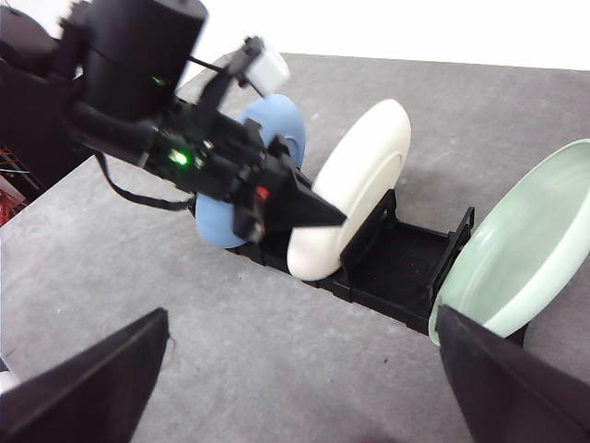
Along the viewing direction, how far away is the spot at (248, 41)? around 29.2 cm
Does the spot at (245, 411) appear deeper in the image than the spot at (454, 43)? Yes or no? no
what is distance of the spot at (309, 211) to the camera around 34.1 cm
closer to camera: the spot at (4, 133) or the spot at (283, 413)? the spot at (283, 413)
Length of the straight line joining the spot at (309, 211) and the spot at (454, 43)? around 52.9 cm
Distance of the spot at (343, 332) from the lens? around 43.8 cm
Measure the spot at (343, 332) to the spot at (283, 413), straight line. around 9.8 cm
